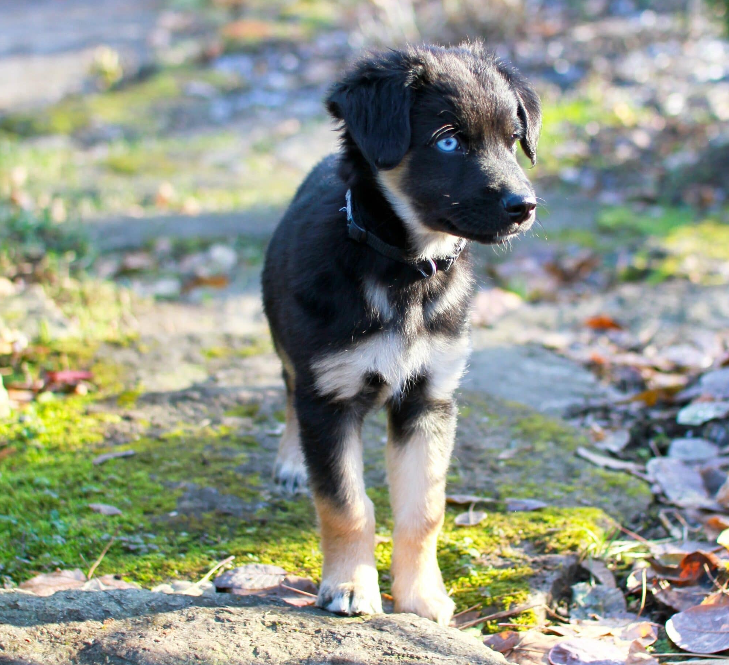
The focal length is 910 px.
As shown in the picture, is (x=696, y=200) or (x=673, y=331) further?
(x=696, y=200)

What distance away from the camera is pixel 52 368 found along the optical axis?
4.21m

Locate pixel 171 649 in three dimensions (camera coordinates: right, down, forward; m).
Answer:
(-0.48, 0.79, 2.28)

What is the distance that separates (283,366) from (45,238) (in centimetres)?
280

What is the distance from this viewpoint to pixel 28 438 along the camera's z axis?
3.62 metres

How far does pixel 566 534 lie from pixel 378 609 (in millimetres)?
773

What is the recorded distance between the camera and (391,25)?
35.5 feet

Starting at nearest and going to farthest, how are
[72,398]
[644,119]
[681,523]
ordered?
[681,523] < [72,398] < [644,119]

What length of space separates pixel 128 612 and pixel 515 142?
189 centimetres

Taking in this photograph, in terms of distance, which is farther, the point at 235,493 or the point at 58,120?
the point at 58,120

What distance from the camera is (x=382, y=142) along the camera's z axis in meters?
2.70

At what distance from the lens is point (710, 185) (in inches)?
277

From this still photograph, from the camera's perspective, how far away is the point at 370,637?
7.99 ft

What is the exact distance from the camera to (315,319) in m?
2.77

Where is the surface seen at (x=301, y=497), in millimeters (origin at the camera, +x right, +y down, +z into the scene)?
(-237, 622, 3444)

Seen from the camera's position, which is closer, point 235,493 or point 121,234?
point 235,493

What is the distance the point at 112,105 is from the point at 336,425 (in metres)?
8.06

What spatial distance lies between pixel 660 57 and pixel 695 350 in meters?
6.42

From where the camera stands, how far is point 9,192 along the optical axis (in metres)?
6.48

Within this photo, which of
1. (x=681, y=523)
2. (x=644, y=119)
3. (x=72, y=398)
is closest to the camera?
(x=681, y=523)

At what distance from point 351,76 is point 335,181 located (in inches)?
17.1

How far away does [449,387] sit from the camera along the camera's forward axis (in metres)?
2.85

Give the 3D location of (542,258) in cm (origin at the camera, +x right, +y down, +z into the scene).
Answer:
(118, -49, 608)
